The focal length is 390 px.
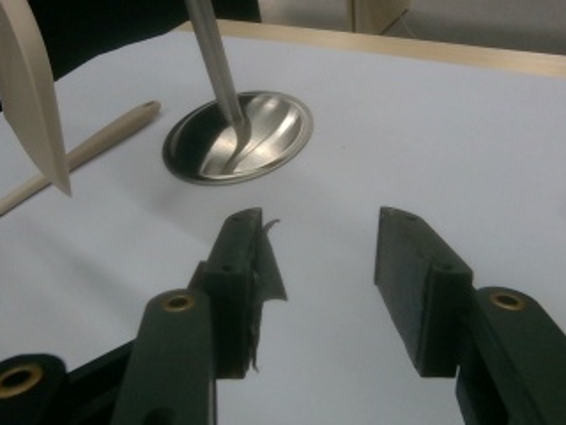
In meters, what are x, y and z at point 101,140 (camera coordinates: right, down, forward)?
(-0.178, -0.071, 0.379)

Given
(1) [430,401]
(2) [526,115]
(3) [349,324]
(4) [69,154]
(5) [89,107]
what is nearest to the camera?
(1) [430,401]

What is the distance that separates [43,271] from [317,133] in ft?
0.831

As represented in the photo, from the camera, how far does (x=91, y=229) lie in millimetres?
317

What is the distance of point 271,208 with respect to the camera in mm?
300

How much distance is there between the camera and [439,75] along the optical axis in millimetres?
386

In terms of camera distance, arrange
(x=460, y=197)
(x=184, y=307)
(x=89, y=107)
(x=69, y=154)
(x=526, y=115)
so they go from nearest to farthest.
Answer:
(x=184, y=307) < (x=460, y=197) < (x=526, y=115) < (x=69, y=154) < (x=89, y=107)

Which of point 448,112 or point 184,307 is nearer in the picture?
point 184,307

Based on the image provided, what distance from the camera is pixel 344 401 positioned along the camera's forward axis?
0.197 metres

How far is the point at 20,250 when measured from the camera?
315 mm

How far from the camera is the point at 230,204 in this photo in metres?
0.310

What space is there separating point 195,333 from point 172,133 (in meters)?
0.339

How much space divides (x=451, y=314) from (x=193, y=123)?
344 millimetres

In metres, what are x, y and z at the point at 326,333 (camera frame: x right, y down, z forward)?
(0.025, 0.070, 0.223)

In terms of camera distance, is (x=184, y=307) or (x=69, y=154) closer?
(x=184, y=307)

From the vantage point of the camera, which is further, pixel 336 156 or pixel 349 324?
pixel 336 156

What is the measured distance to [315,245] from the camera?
10.54 inches

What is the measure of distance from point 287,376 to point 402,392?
6.1 cm

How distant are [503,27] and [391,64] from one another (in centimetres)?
176.2

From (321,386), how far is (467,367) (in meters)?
0.153

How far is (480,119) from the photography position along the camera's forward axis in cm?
32.7

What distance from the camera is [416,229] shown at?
8.3 cm

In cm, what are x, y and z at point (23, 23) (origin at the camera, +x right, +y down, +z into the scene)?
(-11.9, -8.7, 17.6)
